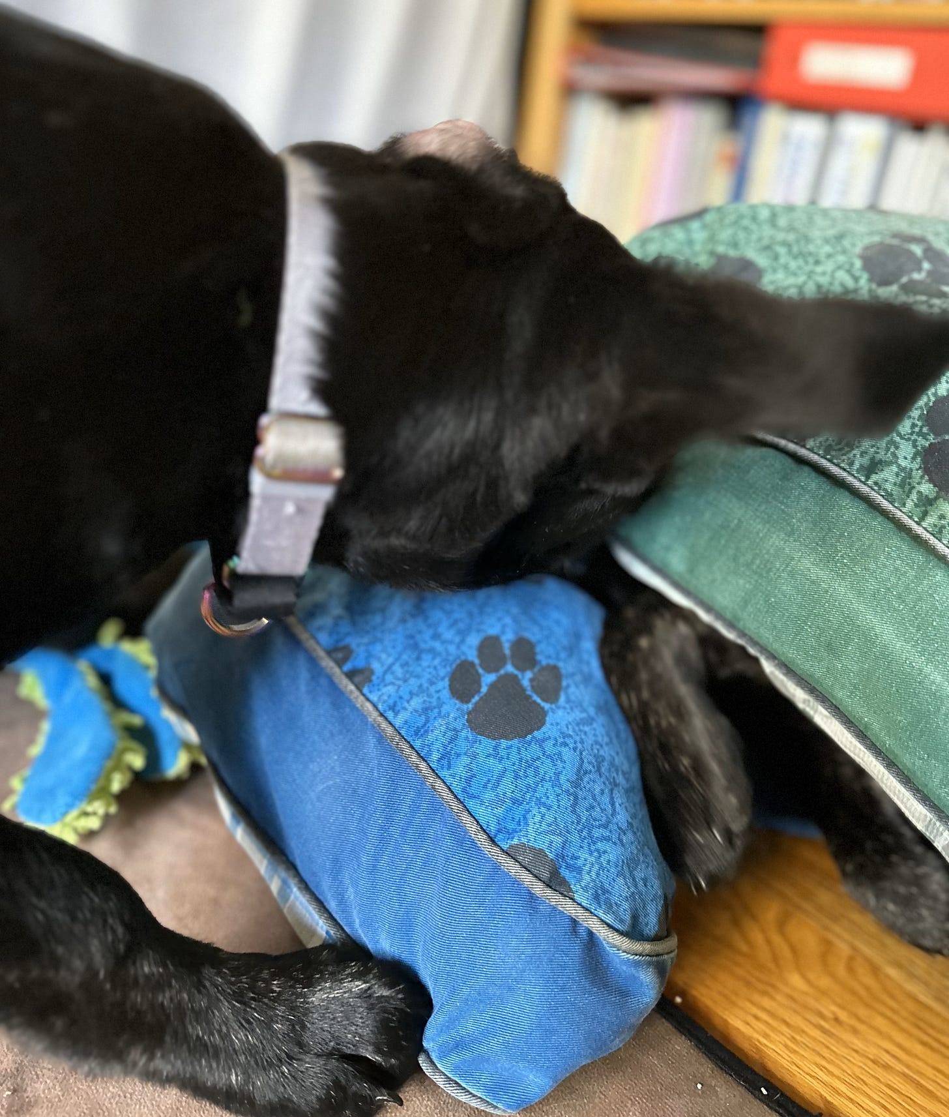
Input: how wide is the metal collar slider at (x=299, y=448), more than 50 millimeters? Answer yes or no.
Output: no
